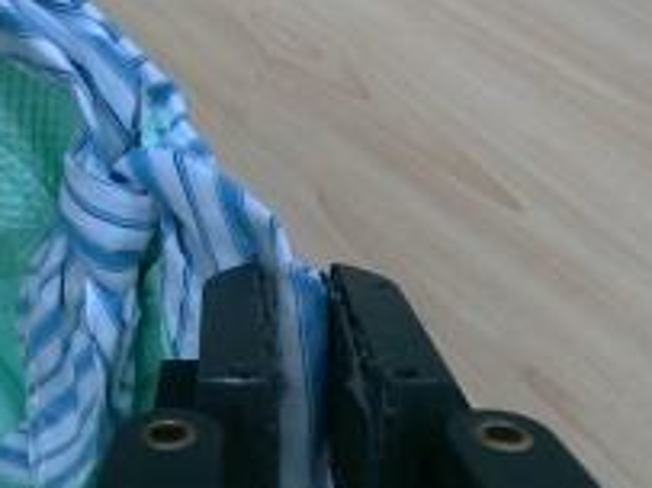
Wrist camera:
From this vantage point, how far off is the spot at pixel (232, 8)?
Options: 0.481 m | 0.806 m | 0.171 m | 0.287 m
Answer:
0.287 m
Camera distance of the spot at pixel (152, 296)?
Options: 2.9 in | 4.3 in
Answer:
4.3 in
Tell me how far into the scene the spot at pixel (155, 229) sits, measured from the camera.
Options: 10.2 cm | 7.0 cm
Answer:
10.2 cm
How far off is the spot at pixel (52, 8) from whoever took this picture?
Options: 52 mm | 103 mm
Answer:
103 mm
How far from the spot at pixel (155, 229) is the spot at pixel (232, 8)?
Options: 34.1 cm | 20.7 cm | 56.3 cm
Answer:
20.7 cm
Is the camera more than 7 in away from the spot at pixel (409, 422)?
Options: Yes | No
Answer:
No
